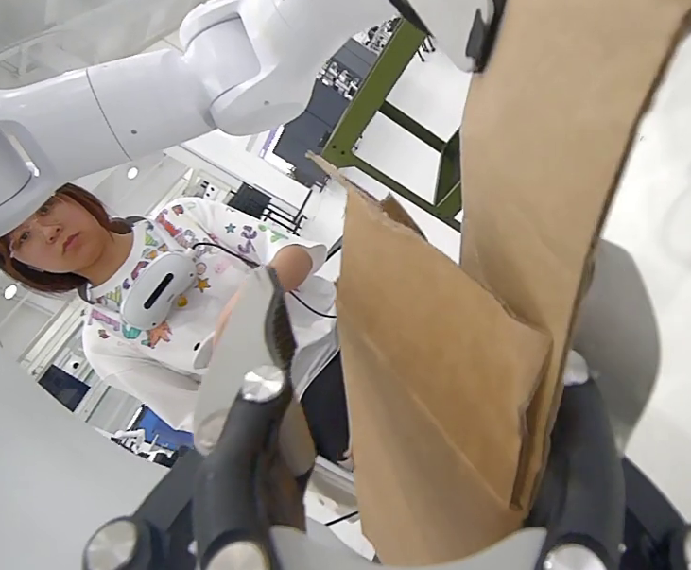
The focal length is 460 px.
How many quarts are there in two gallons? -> Eight quarts.
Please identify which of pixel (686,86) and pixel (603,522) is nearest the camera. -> pixel (603,522)
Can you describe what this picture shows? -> A robot gripper is close to some bent brown cardboard while a person in a white patterned shirt stands behind it in a bright room with robot arms.
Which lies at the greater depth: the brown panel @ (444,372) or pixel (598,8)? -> the brown panel @ (444,372)
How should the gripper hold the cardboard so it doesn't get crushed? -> Gently, by a flat part.
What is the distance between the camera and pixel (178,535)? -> 7.6 cm
